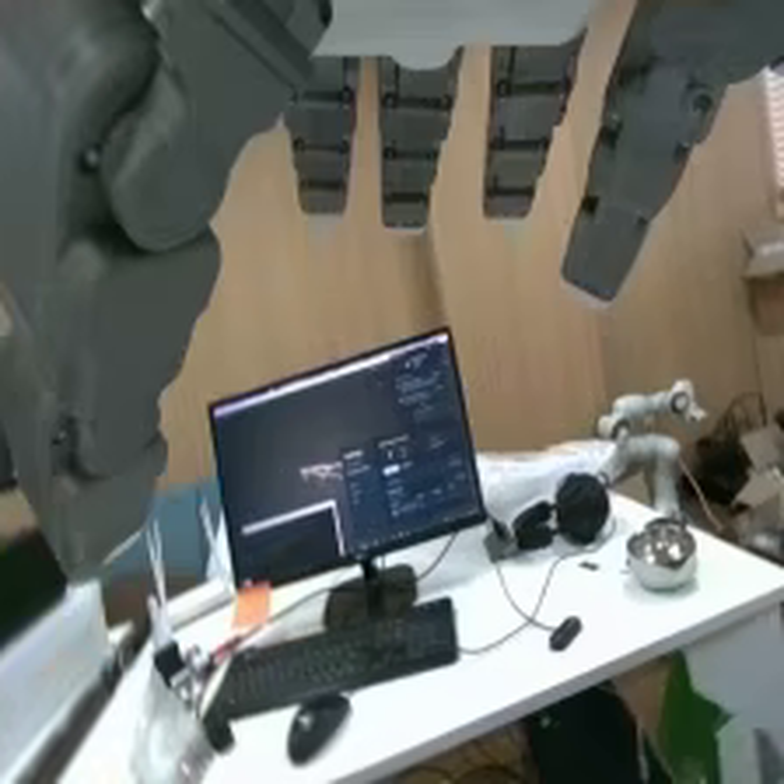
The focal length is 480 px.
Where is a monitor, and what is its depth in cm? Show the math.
Position in the image: (362, 460)
Endpoints: (220, 492), (468, 430)
Size in the image = sqrt((468 - 220)^2 + (492 - 430)^2) = 256 px
Real size ≈ 54.2 cm
Distance = focal length * real size / size in the image = 480 * 54.2 / 256 = 101.6 cm
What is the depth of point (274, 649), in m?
0.941
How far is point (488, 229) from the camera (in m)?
2.534
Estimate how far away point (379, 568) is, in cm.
113.3
